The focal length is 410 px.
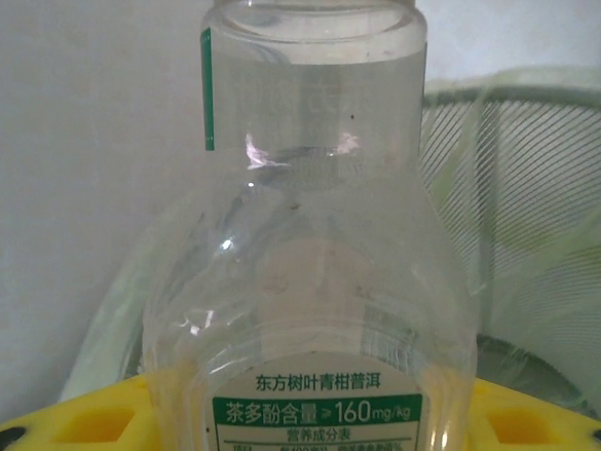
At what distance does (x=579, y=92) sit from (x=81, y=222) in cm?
53.4

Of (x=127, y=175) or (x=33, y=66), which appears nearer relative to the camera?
(x=33, y=66)

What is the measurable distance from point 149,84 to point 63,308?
0.32 m

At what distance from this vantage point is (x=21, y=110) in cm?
43.3

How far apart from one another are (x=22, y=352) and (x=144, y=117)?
34.7cm

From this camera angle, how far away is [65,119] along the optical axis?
1.529 feet

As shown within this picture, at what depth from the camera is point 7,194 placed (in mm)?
451

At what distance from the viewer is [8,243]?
46.9 cm

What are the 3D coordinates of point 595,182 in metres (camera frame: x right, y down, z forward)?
(0.142, -0.021, 0.191)

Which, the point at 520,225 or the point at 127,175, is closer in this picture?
the point at 520,225

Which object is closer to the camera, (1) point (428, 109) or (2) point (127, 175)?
(1) point (428, 109)

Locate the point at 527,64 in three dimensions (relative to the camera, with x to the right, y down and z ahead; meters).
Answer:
(0.207, -0.147, 0.363)

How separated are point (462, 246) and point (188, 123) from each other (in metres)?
0.44

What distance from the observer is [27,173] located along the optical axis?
1.500ft

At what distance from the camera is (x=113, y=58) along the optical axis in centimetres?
48.0

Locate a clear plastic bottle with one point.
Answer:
(308, 291)

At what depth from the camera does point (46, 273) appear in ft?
1.68

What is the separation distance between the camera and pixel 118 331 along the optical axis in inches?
6.92
